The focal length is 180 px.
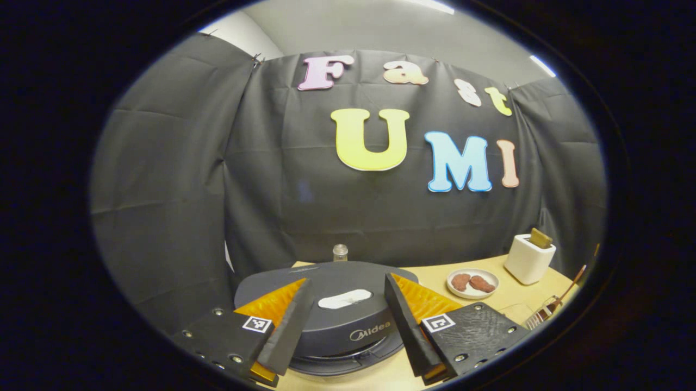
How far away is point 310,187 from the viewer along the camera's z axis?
75.9cm

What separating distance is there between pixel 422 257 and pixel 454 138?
2.289 ft

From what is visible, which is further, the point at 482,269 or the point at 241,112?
the point at 241,112

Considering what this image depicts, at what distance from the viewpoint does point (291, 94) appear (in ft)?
2.57

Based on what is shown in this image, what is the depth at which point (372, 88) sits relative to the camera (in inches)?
29.96

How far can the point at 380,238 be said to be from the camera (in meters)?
0.75

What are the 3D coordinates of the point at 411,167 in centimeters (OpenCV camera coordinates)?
(29.1, -14.8, 73.3)

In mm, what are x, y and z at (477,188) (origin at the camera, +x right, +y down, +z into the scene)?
(675, -49, 709)

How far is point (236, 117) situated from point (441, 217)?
50.48 inches

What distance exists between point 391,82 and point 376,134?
428mm

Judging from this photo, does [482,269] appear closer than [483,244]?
Yes

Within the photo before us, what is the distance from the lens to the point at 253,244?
0.78 metres

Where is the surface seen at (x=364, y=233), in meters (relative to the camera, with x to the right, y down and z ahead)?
(0.077, 0.186, 0.754)

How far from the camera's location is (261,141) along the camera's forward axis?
30.11 inches

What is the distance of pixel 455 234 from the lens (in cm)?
72.9

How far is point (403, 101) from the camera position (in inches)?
29.28

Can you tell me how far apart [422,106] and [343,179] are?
0.61 meters

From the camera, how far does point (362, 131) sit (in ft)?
2.43

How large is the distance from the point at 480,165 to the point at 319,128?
2.832 feet

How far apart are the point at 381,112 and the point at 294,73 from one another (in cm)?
64.7

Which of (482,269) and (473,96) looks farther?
(473,96)
